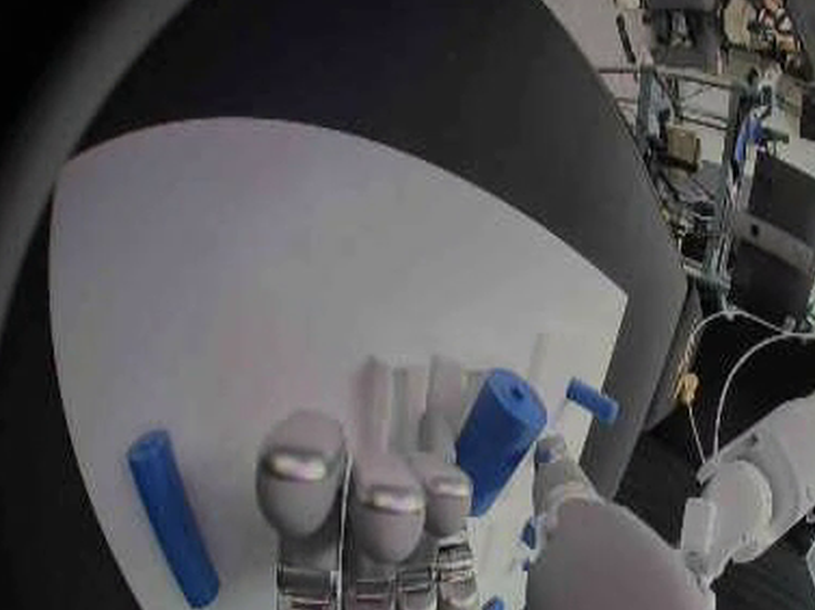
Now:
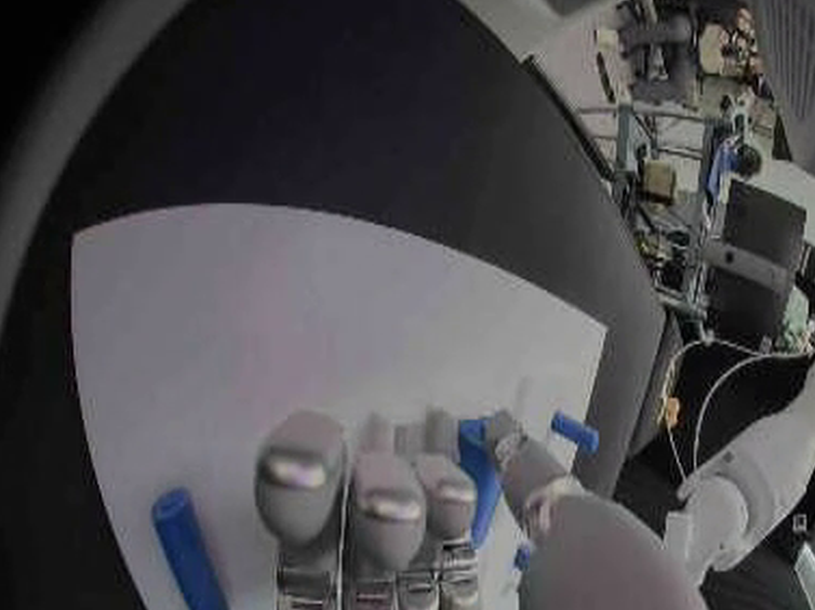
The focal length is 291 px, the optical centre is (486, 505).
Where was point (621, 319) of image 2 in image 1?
[641, 284]
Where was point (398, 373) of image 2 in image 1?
[398, 322]
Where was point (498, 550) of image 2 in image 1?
[503, 524]
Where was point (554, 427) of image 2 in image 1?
[570, 395]
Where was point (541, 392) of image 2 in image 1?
[557, 354]
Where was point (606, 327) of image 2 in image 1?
[625, 293]
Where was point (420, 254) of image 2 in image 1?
[422, 191]
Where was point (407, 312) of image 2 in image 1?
[407, 255]
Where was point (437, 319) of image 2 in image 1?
[442, 264]
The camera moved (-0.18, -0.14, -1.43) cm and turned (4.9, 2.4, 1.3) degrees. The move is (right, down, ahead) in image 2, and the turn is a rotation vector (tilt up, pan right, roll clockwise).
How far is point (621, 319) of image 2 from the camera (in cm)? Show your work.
Same point in image 1: (641, 284)
Lens distortion: too large to triangulate
Depth ≈ 31.9 cm
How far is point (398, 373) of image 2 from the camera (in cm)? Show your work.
Same point in image 1: (398, 322)
Lens distortion: too large to triangulate
Depth ≈ 12.4 cm
